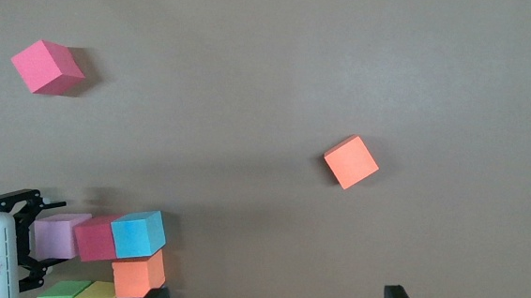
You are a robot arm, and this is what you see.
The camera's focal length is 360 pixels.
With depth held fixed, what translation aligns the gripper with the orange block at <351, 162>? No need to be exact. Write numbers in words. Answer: Right nine centimetres, up one centimetre
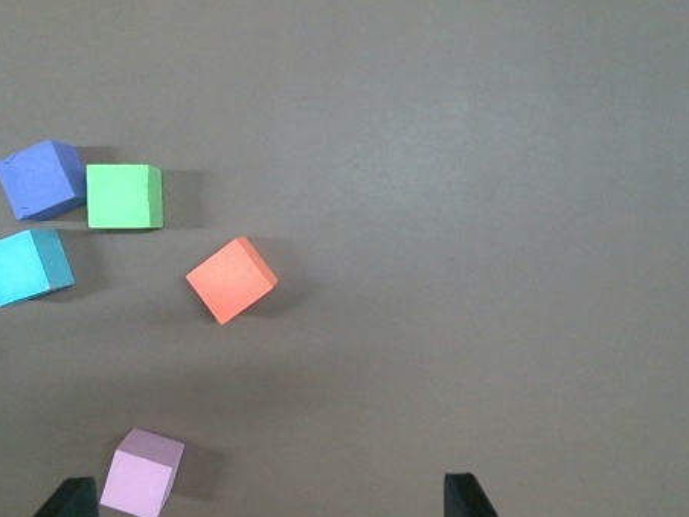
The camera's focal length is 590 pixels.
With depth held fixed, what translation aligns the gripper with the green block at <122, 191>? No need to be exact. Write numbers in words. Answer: Left sixteen centimetres, up nine centimetres
